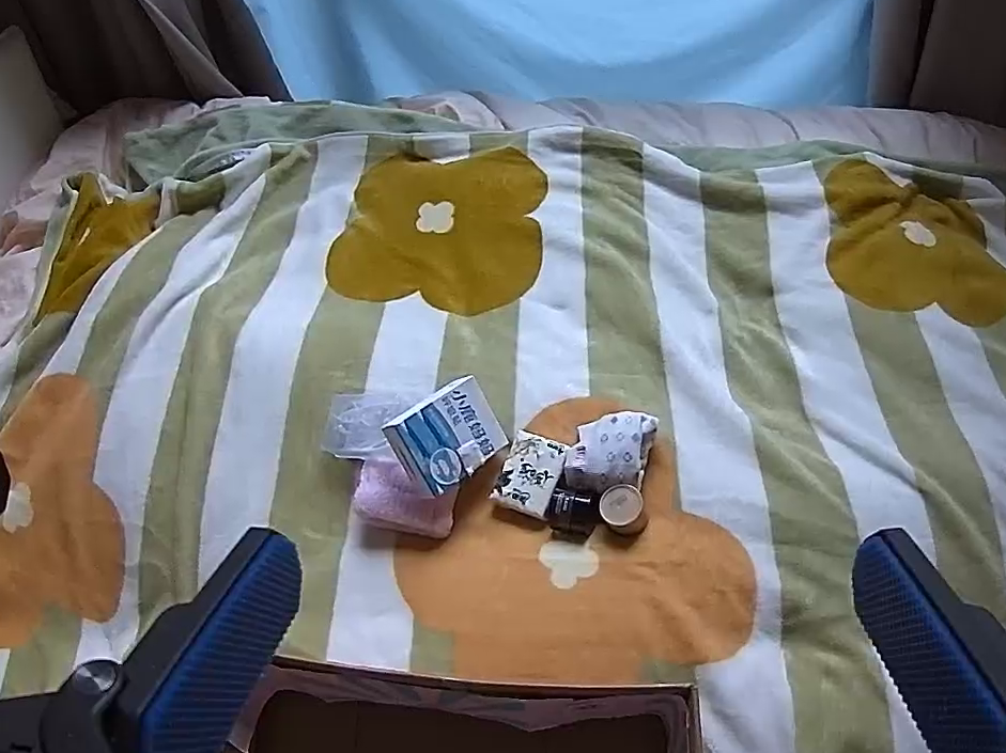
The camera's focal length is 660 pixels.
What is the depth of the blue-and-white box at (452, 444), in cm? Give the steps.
Physical size ≈ 6.8 cm
Endpoints: (424, 399), (471, 474)
Size in the image = √((471 − 424)² + (474 − 399)²) = 89 px
Distance = focal length × physical size / size in the image = 660 × 6.8 / 89 = 50.4 cm
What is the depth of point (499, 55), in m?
1.043
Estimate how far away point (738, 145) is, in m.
0.826
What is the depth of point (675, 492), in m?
0.512
